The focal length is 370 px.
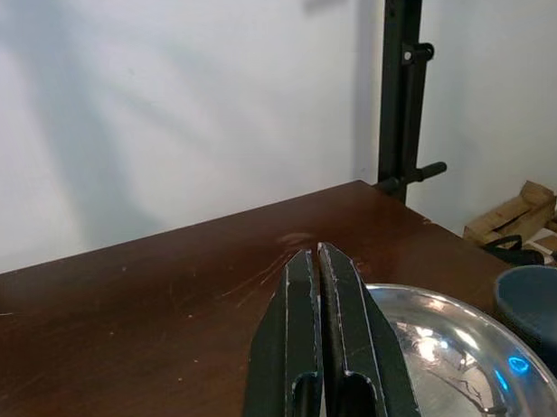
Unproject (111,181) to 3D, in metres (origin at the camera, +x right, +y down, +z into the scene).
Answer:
(-0.341, -0.055, 0.757)

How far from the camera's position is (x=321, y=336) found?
7.4 centimetres

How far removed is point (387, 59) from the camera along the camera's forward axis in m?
0.725

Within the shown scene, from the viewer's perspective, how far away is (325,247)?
9.6cm

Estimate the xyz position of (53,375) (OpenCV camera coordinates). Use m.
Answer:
(-0.194, 0.145, 0.319)

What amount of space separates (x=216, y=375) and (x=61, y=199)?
0.590 m

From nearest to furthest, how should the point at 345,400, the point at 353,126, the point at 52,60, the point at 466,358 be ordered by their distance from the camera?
1. the point at 345,400
2. the point at 466,358
3. the point at 52,60
4. the point at 353,126

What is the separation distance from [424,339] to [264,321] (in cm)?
23.2

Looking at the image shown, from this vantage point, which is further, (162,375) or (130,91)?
(130,91)

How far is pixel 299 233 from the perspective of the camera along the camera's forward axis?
19.74 inches

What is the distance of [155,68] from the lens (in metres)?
0.699

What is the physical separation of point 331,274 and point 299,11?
0.810m

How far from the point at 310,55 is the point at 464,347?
2.372ft

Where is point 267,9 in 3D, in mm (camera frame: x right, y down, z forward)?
(-22, -402, 740)

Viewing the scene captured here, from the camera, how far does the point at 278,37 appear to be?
77.4 centimetres

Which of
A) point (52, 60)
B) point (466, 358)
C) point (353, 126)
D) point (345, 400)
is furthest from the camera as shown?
point (353, 126)

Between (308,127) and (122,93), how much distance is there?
0.422 meters

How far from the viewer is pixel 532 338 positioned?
0.251m

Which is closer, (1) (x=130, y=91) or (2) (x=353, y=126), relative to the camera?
(1) (x=130, y=91)

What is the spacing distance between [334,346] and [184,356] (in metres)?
0.292

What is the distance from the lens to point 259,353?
0.246 feet

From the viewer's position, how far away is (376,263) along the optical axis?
423 mm
